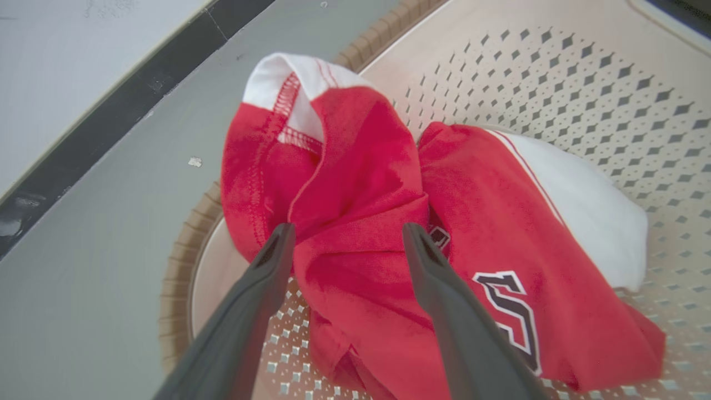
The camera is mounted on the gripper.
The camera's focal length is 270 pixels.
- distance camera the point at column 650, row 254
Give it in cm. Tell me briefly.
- 16.2cm, roughly.
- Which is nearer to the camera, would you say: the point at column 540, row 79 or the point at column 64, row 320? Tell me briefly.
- It's the point at column 540, row 79.
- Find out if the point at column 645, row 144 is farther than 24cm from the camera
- no
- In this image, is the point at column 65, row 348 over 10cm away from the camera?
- yes
